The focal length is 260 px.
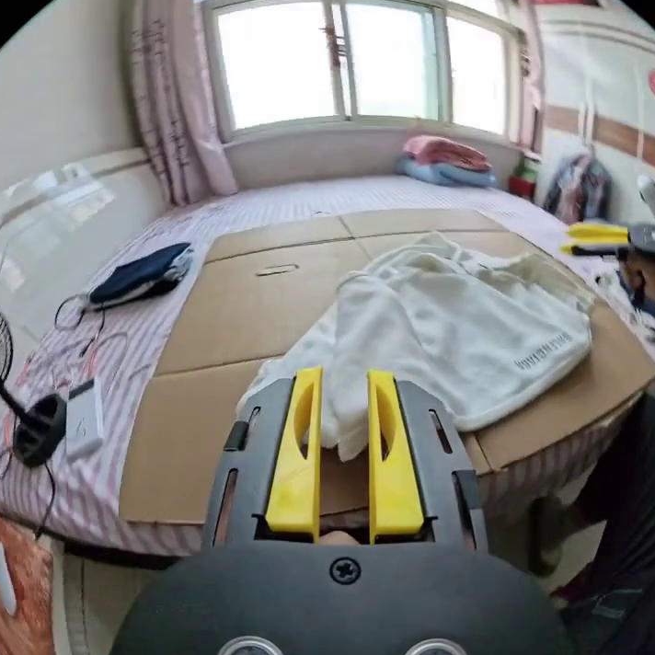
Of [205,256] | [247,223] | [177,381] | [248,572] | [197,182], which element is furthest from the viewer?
[197,182]

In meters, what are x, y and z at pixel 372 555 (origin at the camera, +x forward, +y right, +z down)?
(0.041, 0.010, 0.049)

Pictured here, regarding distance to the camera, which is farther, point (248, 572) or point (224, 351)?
point (224, 351)

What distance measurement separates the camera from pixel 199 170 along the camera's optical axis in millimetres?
1617

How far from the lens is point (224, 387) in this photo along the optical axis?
0.38 m

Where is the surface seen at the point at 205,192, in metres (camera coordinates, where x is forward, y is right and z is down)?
(1.730, -0.910, -1.044)

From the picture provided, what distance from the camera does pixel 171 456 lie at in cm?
28.9

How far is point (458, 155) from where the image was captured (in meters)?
1.53

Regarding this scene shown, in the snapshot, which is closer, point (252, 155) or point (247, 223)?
point (247, 223)

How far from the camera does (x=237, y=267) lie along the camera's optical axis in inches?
28.65

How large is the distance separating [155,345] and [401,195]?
1378 millimetres

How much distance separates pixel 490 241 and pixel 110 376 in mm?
1152

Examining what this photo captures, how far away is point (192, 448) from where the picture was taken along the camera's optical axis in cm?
29.8

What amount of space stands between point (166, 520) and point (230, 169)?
2.08m

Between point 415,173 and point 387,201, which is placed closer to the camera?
point 387,201

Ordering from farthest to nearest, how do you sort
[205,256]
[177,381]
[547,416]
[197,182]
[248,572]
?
1. [197,182]
2. [205,256]
3. [177,381]
4. [547,416]
5. [248,572]

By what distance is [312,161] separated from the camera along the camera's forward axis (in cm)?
185.1

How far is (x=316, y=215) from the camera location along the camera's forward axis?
111.4cm

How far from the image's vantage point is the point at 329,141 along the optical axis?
177.9 centimetres

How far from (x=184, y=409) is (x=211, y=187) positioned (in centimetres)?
191.5

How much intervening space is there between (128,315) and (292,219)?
2.535 ft

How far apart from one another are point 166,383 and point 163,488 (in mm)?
191

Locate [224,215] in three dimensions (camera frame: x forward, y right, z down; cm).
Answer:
(130.4, -55.2, -62.1)
